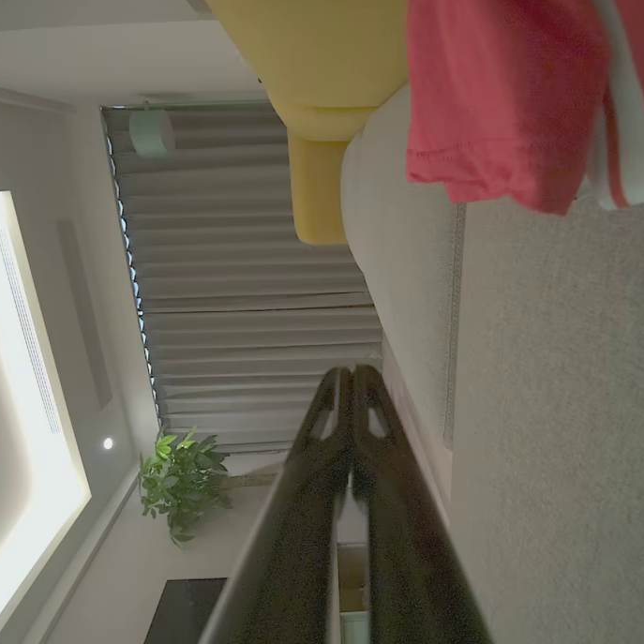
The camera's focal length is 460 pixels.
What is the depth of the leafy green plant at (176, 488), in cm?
332.1
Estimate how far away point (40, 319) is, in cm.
302.5
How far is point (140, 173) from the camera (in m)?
3.503
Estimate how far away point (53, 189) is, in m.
3.172
